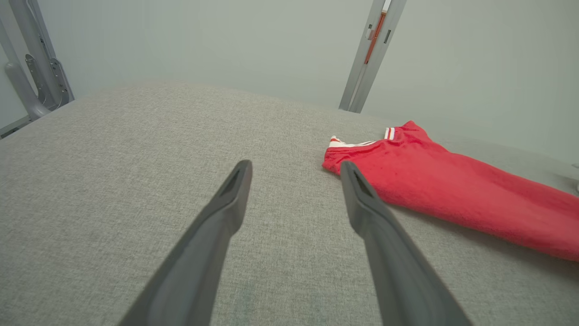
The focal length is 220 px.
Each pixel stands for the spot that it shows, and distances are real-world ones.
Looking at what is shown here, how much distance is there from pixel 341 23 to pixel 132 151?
0.601m

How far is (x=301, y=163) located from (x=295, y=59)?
0.501 metres

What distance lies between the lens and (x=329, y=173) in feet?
0.843

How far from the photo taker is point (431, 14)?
1.845 feet

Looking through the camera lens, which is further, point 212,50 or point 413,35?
point 212,50

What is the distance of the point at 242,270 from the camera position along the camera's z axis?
16.4cm

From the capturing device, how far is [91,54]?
686 mm

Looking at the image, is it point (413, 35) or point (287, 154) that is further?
point (413, 35)

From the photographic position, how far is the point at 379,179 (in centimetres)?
23.6

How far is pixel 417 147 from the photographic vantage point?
0.303 meters

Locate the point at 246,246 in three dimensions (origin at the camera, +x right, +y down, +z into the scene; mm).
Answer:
(-33, 73, 176)

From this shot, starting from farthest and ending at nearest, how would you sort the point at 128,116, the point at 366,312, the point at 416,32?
the point at 416,32 → the point at 128,116 → the point at 366,312

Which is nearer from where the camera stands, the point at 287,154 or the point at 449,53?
the point at 287,154

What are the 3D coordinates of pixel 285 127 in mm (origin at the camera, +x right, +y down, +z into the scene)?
(-4, -43, 323)

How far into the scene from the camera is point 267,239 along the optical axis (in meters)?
0.184

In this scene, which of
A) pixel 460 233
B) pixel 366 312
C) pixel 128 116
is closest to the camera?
pixel 366 312

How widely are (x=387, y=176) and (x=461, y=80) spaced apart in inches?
25.20

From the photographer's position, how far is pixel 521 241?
0.647 feet

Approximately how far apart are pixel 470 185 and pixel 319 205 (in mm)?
183

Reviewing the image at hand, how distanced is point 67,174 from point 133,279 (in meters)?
0.134

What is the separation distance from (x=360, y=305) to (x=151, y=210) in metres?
0.183

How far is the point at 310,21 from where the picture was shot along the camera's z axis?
0.601 meters

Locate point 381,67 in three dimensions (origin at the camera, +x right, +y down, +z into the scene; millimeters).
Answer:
(279, -264, 653)
